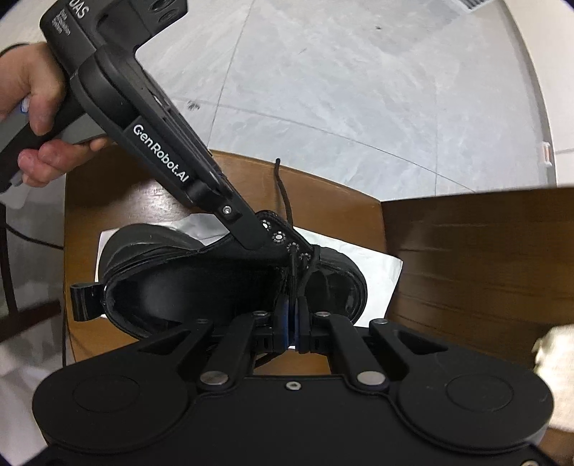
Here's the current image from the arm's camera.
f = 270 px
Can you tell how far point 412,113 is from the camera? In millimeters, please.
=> 841 millimeters
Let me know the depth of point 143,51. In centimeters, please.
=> 55.7 centimeters
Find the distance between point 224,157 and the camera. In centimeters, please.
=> 26.9 centimeters
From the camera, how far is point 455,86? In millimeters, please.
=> 913 millimeters
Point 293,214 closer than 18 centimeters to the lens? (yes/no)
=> no
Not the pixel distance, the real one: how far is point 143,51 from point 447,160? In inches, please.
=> 45.1 inches
